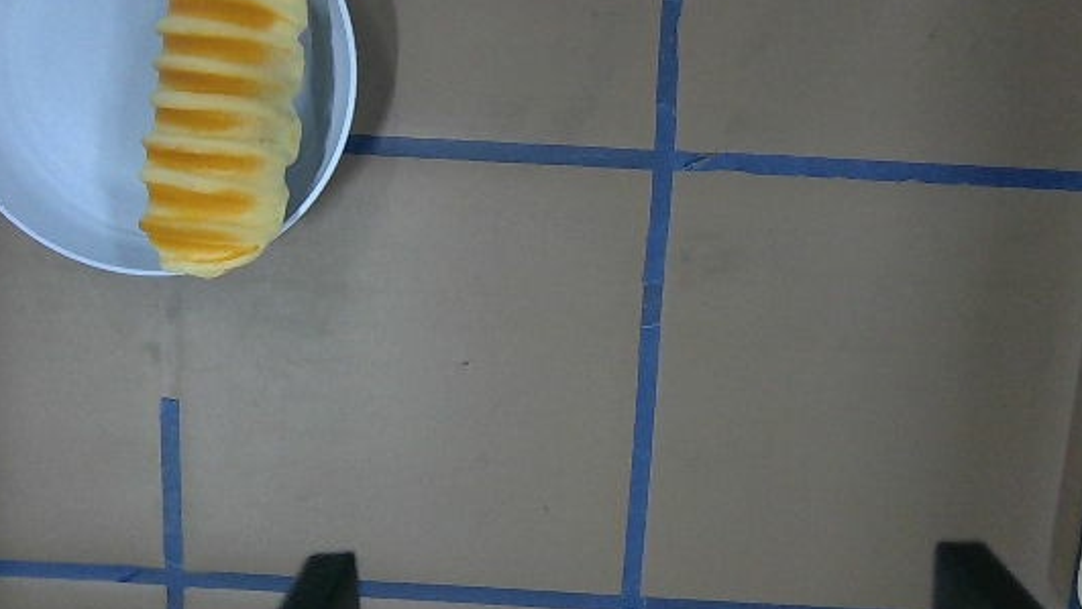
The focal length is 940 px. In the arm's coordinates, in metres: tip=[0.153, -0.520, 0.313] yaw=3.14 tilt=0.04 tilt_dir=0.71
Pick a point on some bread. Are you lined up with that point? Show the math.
Bread: pixel (225, 141)
Where the gripper would land: (614, 269)
Offset right in the picture ~ -0.170 m
Offset up in the picture ~ 0.069 m
Picture right, in the arm's axes = (cos(yaw), sin(yaw)) = (cos(3.14), sin(3.14)) = (-1.000, 0.002)
Picture up, in the arm's axes = (-sin(yaw), cos(yaw)) = (-0.002, -1.000)
Move = offset right * picture right + offset up * picture up = -0.170 * (-1.000, 0.002) + 0.069 * (-0.002, -1.000) = (0.170, -0.069) m
Goal = tip + move = (0.153, -0.520) + (0.170, -0.069) = (0.323, -0.589) m
Length of the move = sqrt(0.170**2 + (-0.069)**2) = 0.183 m
Lined up (within 0.02 m)? 0.183 >= 0.02, so no
